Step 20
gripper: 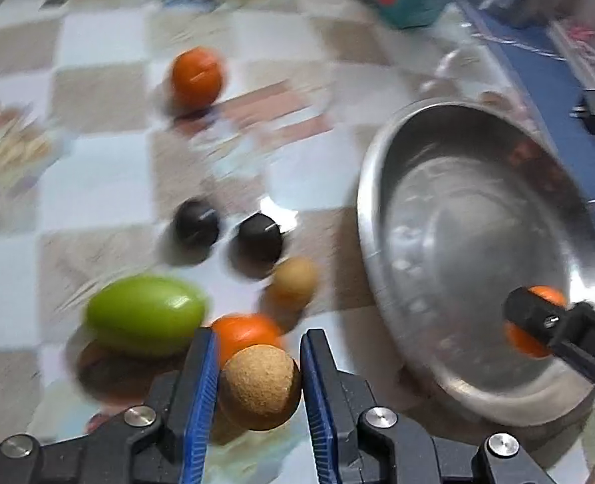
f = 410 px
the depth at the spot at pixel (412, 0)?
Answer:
around 320 mm
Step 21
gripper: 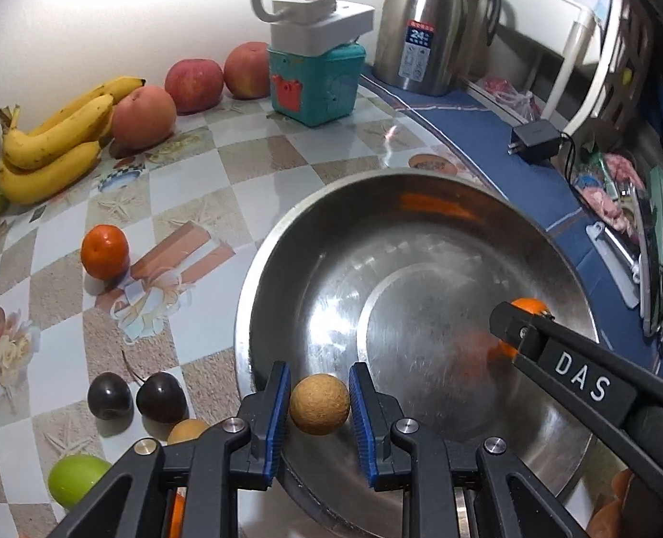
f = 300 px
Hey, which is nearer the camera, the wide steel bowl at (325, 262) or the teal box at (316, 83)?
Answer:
the wide steel bowl
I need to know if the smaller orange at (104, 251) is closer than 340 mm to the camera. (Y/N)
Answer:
Y
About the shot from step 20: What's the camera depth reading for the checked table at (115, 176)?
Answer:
around 213 mm
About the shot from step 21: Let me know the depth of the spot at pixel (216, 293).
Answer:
around 166 mm
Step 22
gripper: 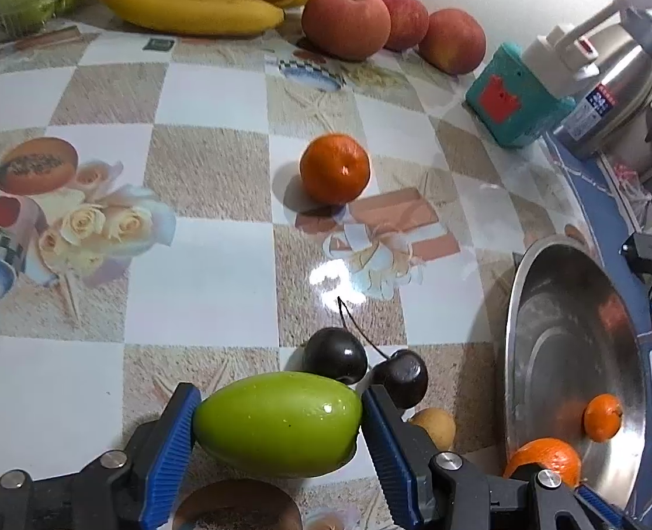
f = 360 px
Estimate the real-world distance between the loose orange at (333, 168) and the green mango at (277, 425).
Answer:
around 121 mm
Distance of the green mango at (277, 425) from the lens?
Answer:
around 97 mm
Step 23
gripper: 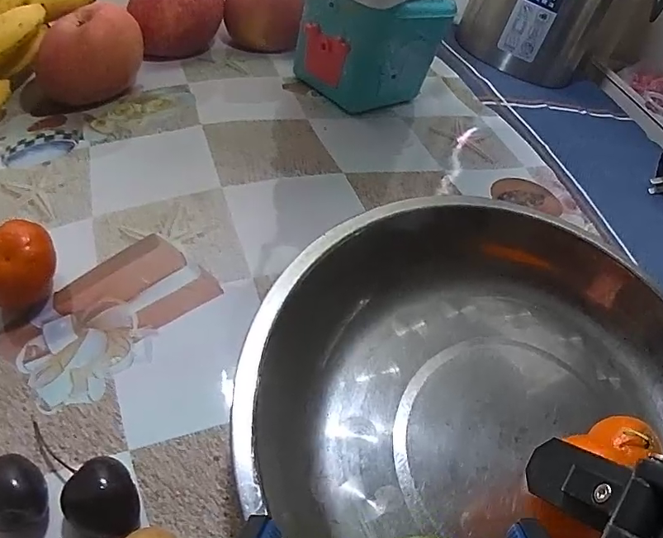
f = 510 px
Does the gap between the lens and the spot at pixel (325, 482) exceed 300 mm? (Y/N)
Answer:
N
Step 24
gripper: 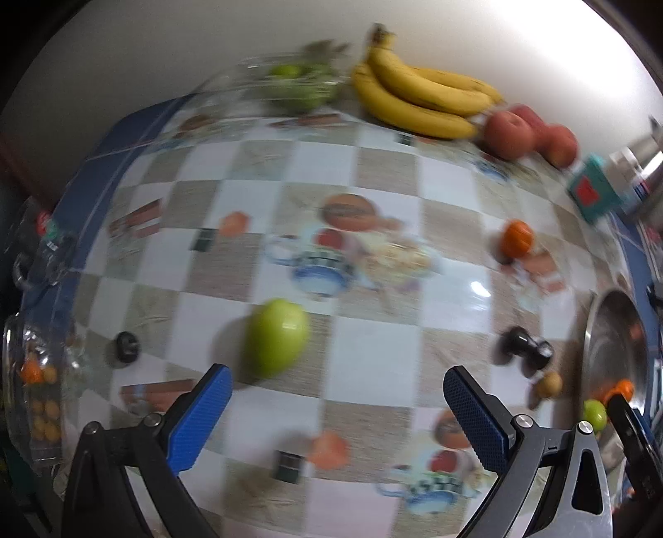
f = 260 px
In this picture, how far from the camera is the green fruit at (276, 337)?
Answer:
around 149 mm
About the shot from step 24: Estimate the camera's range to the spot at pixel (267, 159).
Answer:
around 240 mm
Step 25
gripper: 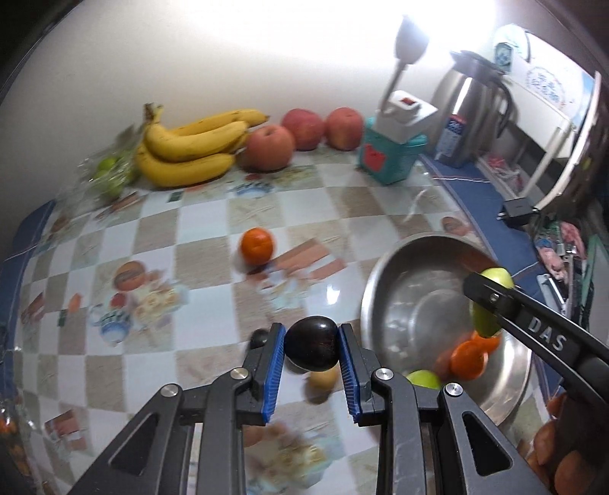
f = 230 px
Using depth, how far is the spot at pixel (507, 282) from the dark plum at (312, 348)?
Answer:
around 143 mm
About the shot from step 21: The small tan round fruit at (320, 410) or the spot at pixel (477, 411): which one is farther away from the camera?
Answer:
the spot at pixel (477, 411)
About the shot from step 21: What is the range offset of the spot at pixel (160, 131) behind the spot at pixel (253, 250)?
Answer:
around 54 mm
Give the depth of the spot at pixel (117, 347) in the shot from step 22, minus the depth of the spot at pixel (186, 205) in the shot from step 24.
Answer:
-97 mm
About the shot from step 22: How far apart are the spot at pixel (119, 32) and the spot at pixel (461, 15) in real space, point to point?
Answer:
around 335 mm
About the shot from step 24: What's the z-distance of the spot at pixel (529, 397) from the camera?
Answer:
around 164 mm
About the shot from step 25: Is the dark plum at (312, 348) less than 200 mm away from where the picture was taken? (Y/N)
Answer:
Y
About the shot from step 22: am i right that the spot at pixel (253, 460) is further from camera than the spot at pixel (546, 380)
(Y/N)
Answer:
N
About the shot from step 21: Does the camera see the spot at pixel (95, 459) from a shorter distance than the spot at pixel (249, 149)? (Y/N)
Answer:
Y
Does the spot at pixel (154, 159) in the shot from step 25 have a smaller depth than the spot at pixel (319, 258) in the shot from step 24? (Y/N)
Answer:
N
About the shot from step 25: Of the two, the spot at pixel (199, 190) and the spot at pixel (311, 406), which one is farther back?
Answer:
the spot at pixel (199, 190)
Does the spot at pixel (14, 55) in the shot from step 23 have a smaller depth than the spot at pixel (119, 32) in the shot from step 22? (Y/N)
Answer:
N
